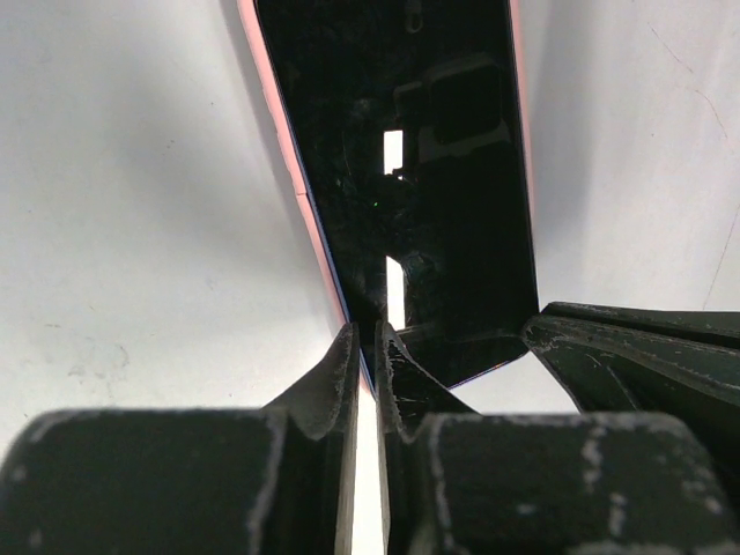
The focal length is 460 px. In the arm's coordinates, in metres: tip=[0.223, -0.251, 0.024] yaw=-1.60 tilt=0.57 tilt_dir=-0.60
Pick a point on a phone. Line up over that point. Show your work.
Phone: pixel (397, 103)
Spot straight below the gripper: (360, 325)
Gap right in the picture ≈ 0.012 m
Gap up in the picture ≈ 0.070 m
Picture right, in the arm's axes = (cos(yaw), sin(yaw)) = (cos(-1.60), sin(-1.60)) = (-0.029, -1.000)
Picture up, in the arm's axes = (-sin(yaw), cos(yaw)) = (1.000, -0.029)
Move = gap right * picture right + gap up * picture up = 0.012 * (-0.029, -1.000) + 0.070 * (1.000, -0.029) = (0.070, -0.014) m
New position = tip + move = (0.223, -0.251) + (0.070, -0.014) = (0.293, -0.265) m
Length of the move = sqrt(0.070^2 + (-0.014)^2) = 0.071 m
Lined up to begin with (within 0.02 m)? 0.071 >= 0.02, so no
